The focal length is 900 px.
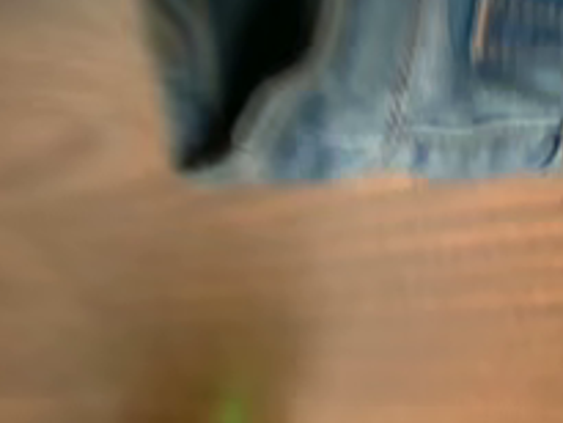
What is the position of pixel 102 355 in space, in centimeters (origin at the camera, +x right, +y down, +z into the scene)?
(-5.1, 4.3, 28.3)

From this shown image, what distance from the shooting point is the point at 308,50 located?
7.29 inches

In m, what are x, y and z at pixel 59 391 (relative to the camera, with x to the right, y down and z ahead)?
(-0.066, 0.055, 0.297)

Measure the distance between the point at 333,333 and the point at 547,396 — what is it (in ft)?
0.296

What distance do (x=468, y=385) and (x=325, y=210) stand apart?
104mm

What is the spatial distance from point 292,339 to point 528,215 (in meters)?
0.085

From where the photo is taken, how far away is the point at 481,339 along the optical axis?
0.923 feet

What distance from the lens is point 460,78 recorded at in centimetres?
18.2

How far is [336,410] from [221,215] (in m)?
0.107

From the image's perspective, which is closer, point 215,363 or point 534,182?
point 534,182

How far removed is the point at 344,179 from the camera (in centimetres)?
22.6

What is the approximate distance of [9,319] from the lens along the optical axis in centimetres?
27.0

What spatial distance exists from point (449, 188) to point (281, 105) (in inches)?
2.16

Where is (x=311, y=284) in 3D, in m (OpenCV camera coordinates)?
(0.009, 0.021, 0.258)

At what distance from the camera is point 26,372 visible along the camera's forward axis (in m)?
0.289

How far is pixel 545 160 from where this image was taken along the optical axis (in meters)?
0.199

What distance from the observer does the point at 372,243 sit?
244 millimetres

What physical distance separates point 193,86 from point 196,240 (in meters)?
0.056

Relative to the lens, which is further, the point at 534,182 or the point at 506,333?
the point at 506,333

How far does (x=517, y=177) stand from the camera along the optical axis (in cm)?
22.5
